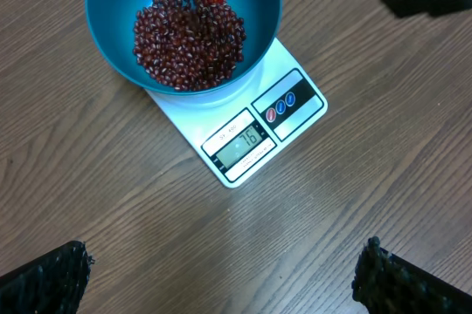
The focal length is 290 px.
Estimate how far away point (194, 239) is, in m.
0.324
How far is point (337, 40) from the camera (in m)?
0.348
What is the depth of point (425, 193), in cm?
33.6
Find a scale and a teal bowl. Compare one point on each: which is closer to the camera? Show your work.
Scale: at (240, 121), depth ~ 31.4 cm
Teal bowl: at (110, 13), depth ~ 26.2 cm
Depths: 26.2 < 31.4
Closer to the camera: teal bowl
